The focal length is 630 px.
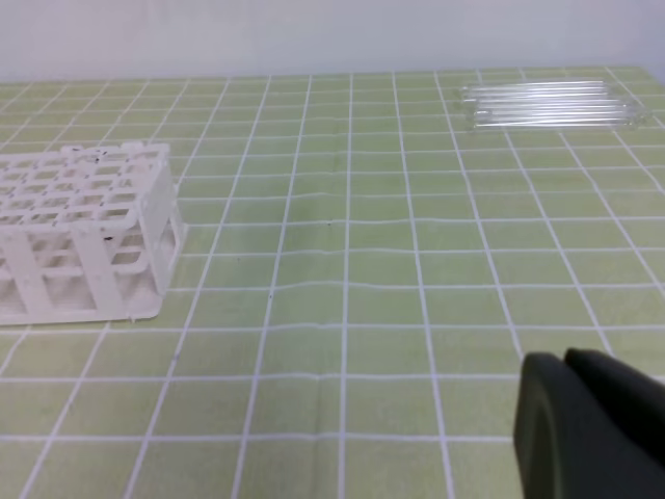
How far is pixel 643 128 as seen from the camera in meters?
0.576

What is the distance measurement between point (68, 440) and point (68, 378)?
4.4cm

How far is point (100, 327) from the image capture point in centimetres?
37.3

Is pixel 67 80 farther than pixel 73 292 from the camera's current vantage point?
Yes

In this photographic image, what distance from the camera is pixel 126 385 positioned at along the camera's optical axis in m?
0.334

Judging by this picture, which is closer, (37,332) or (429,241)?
(37,332)

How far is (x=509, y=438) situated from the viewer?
0.295 meters

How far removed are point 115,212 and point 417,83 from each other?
439 mm

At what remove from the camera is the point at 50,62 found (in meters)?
0.749

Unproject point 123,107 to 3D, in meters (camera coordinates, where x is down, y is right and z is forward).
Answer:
(-0.169, -0.209, 0.670)

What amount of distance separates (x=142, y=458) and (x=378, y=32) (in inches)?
22.40

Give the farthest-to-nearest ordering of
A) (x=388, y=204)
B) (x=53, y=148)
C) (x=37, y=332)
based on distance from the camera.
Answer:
(x=53, y=148), (x=388, y=204), (x=37, y=332)

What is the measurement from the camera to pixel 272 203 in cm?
49.0

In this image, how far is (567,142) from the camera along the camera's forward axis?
0.556 m

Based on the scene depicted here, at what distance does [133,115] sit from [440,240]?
37.4 centimetres

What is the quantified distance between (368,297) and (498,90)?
382mm

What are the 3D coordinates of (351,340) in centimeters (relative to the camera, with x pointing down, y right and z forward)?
(4.1, 1.7, 35.5)

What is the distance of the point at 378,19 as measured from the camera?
70.8 cm

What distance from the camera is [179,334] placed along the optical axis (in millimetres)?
366

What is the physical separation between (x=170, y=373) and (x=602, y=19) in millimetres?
626

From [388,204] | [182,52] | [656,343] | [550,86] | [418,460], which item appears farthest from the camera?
[182,52]

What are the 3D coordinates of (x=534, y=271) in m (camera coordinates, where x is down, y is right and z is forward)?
(0.003, 0.135, 0.403)

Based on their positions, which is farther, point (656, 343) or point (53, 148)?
point (53, 148)
